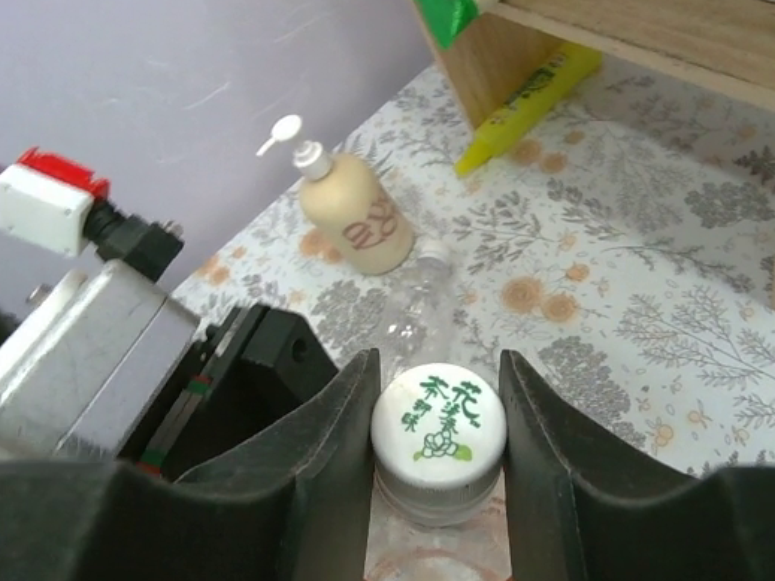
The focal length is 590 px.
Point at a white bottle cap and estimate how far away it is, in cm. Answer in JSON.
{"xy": [438, 427], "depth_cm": 12.4}
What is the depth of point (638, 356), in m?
0.476
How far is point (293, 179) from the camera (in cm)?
81.5
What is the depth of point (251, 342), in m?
0.182
